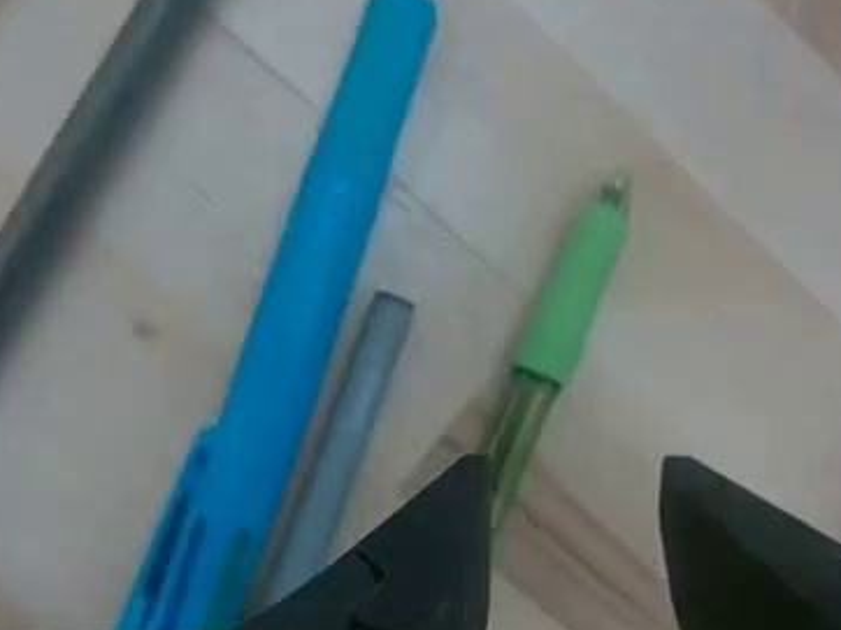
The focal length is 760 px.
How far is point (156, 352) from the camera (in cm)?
12.8
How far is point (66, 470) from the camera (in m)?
0.123
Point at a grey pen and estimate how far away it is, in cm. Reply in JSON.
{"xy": [40, 259], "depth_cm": 12.3}
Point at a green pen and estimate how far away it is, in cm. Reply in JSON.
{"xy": [563, 315], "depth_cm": 14.3}
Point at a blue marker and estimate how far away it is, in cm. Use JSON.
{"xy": [305, 282], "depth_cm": 12.4}
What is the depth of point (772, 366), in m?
0.158
